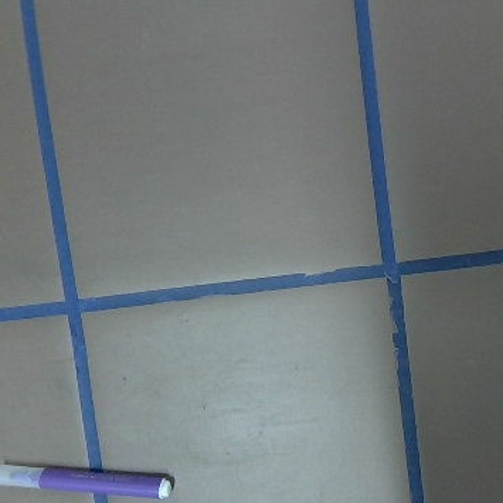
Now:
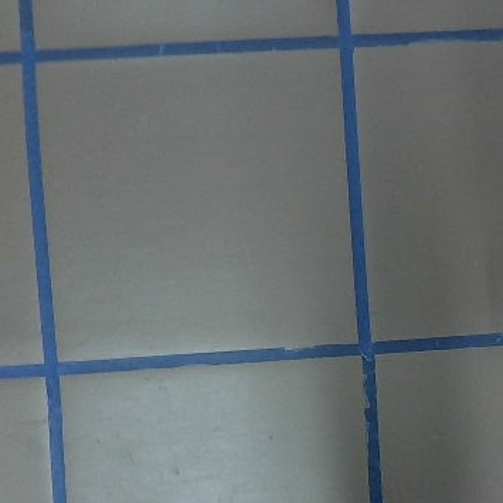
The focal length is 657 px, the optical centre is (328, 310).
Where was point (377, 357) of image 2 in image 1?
[403, 278]
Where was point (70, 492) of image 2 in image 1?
[100, 429]
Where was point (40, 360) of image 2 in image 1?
[61, 298]
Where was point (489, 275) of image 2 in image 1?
out of view
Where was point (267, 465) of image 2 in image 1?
[294, 396]
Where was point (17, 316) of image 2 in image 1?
[35, 255]
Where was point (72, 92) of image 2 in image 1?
[71, 19]
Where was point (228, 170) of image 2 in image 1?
[236, 89]
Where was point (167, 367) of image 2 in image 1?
[187, 300]
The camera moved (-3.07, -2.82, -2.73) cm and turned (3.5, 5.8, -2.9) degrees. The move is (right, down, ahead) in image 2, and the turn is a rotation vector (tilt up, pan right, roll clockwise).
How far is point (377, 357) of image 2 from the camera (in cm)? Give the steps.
Match in image 1: (403, 278)
Lens distortion: small
With the camera's turn undone = (403, 278) rotated by (-3.5, -5.8, 2.9) degrees = (337, 320)
Parallax in x = 337 - 377 = -40 px
Pixels from centre = 337 - 328 = 9 px
Depth = (focal length · move right - pixels from centre · move ahead) / parallax = (657 · (-3.07) - 9 · (-2.73)) / (-40) = (-2016.99 - (-24.57)) / (-40) = -1992.42 / (-40) = 49.8 cm
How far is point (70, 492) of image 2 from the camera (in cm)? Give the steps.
Match in image 1: (100, 429)
Lens distortion: small
With the camera's turn undone = (100, 429) rotated by (-3.5, -5.8, 2.9) degrees = (12, 463)
Parallax in x = 12 - 70 = -58 px
Pixels from centre = 12 - 328 = -316 px
Depth = (focal length · move right - pixels from centre · move ahead) / parallax = (657 · (-3.07) - (-316) · (-2.73)) / (-58) = (-2016.99 - 862.68) / (-58) = -2879.67 / (-58) = 49.6 cm
